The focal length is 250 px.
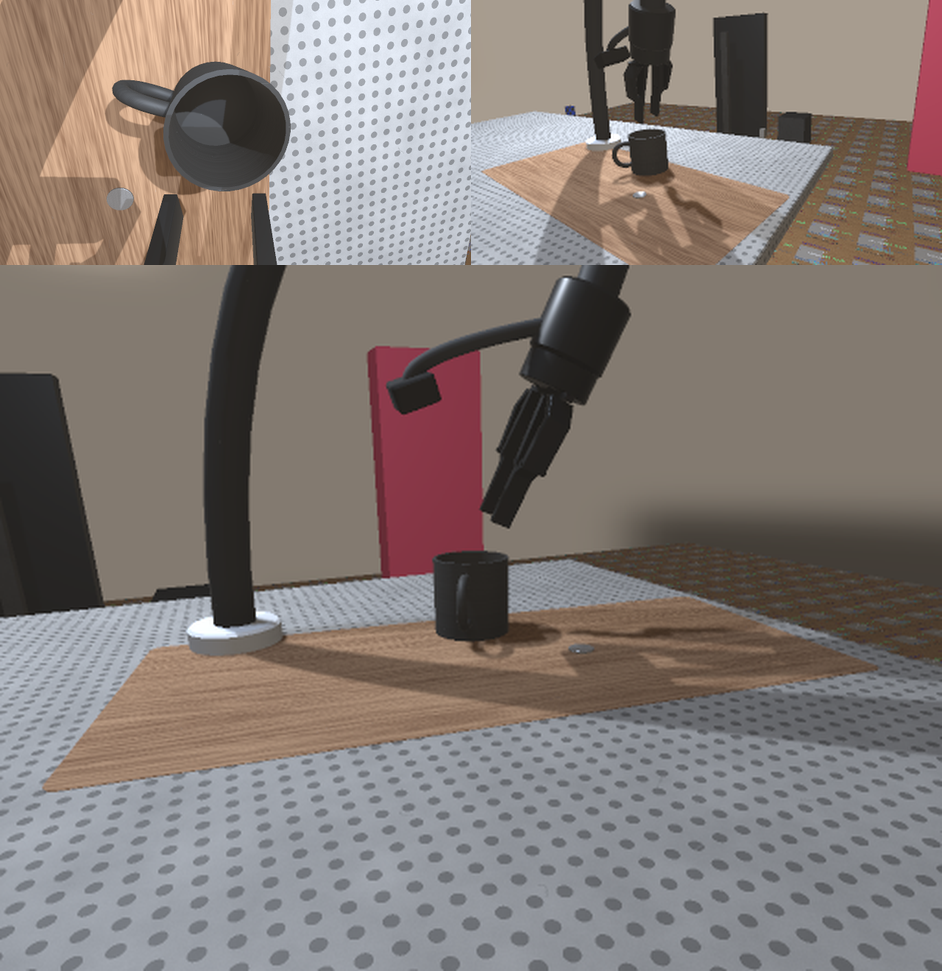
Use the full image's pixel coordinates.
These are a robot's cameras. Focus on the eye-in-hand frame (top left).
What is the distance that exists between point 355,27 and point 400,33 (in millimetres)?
47

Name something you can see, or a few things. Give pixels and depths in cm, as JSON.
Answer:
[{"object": "mug", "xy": [216, 124], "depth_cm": 22.6}, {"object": "coin", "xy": [120, 199], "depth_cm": 23.5}]

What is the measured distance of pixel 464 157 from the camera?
11.71 inches

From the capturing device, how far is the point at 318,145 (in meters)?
0.257

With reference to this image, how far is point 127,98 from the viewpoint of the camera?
146mm

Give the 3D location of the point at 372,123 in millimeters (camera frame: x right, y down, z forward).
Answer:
(141, -9, 260)

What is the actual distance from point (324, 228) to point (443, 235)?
0.584 feet

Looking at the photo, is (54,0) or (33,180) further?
(33,180)

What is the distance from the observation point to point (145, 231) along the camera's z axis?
25.3 centimetres

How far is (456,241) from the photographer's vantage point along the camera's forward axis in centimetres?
34.3

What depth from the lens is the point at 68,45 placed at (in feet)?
0.625

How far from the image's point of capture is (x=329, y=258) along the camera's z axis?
0.310m

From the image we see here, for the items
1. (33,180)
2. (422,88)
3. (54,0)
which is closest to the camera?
(54,0)

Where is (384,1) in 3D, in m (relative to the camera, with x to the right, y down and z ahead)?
(0.131, -0.115, 0.223)

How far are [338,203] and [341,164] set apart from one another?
0.048 m

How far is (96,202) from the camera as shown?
23.4 centimetres

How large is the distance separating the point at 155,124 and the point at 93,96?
0.171 ft

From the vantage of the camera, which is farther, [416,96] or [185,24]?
[416,96]
